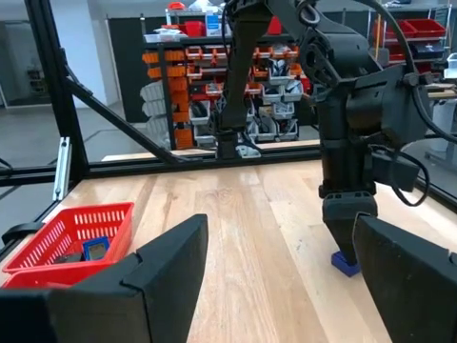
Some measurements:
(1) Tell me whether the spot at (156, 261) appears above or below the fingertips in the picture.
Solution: Below.
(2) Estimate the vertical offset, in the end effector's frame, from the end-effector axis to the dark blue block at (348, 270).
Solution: Down: 0.194 meters.
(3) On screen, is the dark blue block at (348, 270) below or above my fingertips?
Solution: Below.
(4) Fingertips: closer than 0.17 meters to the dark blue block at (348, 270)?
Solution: No.
